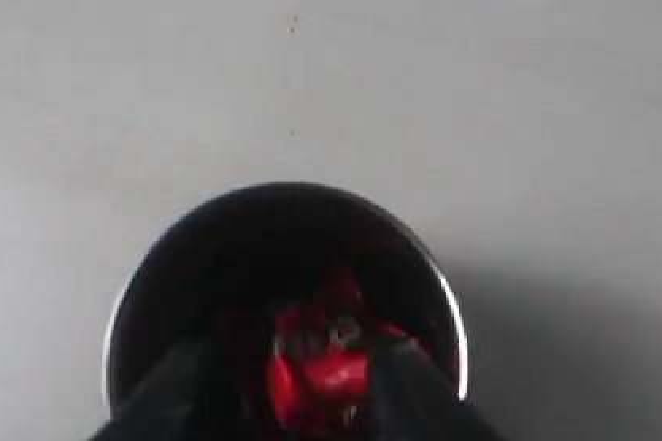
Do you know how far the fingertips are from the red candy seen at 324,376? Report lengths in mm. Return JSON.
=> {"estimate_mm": 44}
